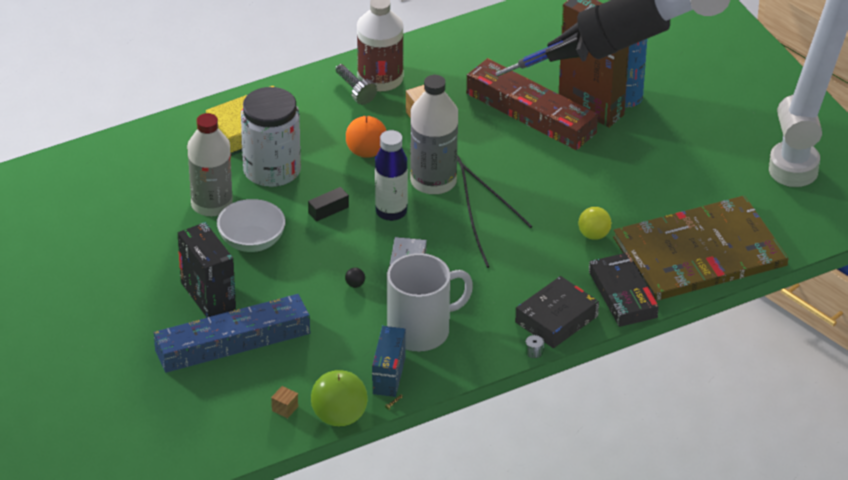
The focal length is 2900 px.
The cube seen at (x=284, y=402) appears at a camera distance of 3.82 meters.
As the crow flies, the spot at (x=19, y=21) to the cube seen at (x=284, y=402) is 2.11 meters.
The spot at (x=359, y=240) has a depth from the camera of 4.09 meters.
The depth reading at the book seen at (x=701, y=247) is 4.06 meters.
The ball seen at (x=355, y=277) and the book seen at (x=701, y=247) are 0.49 meters apart.
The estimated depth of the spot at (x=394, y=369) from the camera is 3.83 meters.
